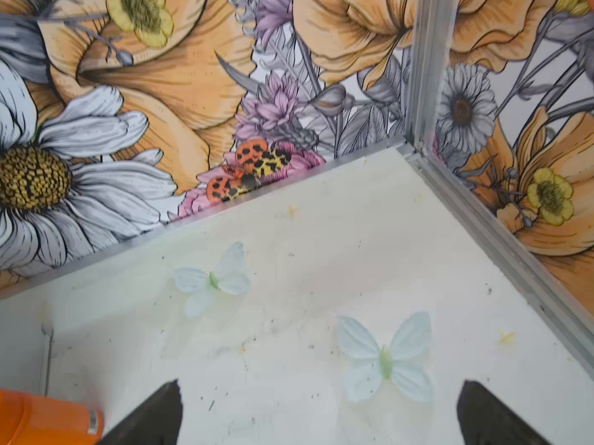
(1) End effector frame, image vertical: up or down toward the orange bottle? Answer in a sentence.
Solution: To line up on the orange bottle, the camera view shows the gripper should go down.
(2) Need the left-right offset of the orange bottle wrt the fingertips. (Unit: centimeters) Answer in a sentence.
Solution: Taken left-right from the claw, the orange bottle is located 23.9 centimeters left.
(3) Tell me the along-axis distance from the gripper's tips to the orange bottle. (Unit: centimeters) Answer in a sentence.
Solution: Counting only the direction the gripper points, the orange bottle is ahead of the jaw tips by 7.0 centimeters.
